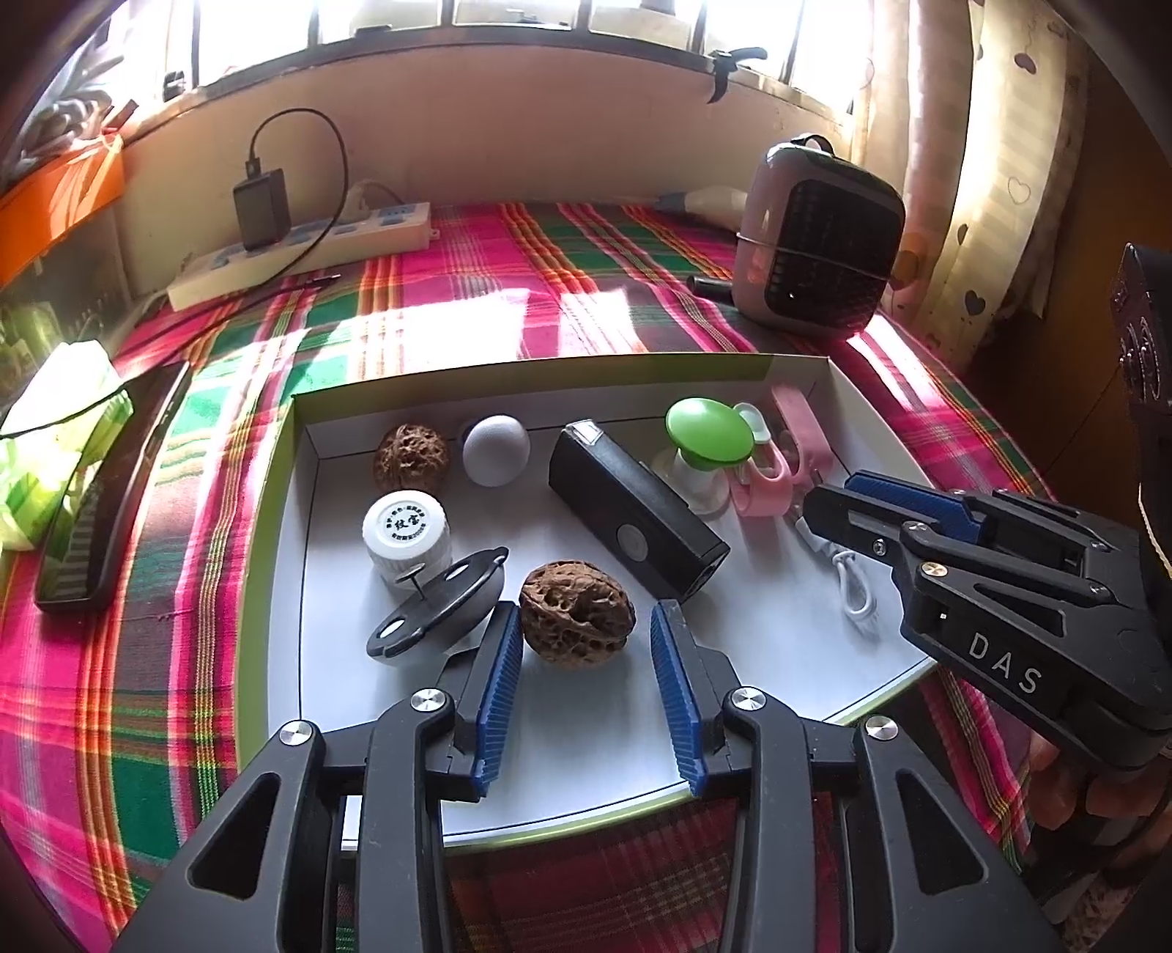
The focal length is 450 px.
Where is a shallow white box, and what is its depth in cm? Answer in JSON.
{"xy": [781, 635], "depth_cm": 14.1}
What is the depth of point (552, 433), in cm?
18.4
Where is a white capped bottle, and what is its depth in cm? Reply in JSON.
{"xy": [405, 528], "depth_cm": 12.8}
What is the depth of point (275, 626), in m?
0.103
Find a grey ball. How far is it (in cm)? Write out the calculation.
Location: (497, 449)
Edges: (496, 415), (496, 487)
Span in the image = 487 - 415 = 72 px
Actual span ~ 2.5 cm
Depth = focal length * actual span / span in the image = 450 * 2.5 / 72 = 15.6 cm
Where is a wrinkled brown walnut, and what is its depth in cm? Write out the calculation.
Location: (578, 612)
Edges: (522, 618), (634, 607)
Span in the image = sqrt((634 - 522)**2 + (618 - 607)**2) = 113 px
Actual span ~ 2.9 cm
Depth = focal length * actual span / span in the image = 450 * 2.9 / 113 = 11.5 cm
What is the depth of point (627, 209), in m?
0.443
